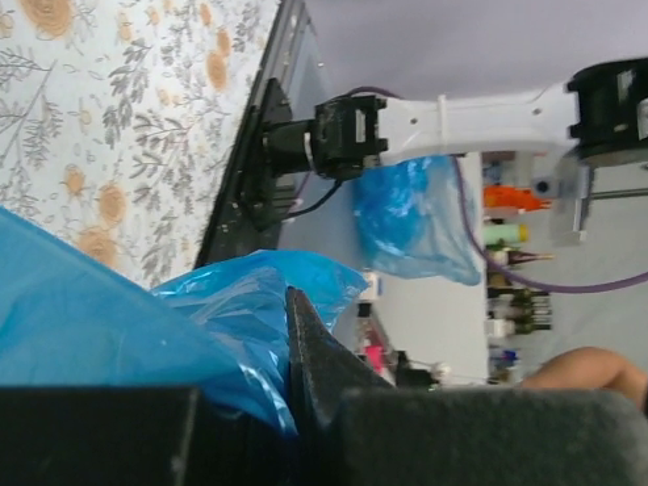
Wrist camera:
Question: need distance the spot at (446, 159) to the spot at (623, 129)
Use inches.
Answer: I'd say 22.8 inches.

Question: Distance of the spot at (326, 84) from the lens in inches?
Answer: 34.5 inches or so.

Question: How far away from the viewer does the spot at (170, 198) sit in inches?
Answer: The camera is 17.3 inches from the spot at (170, 198).

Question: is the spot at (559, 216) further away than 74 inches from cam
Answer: No

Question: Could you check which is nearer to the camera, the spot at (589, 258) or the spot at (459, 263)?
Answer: Closer: the spot at (459, 263)

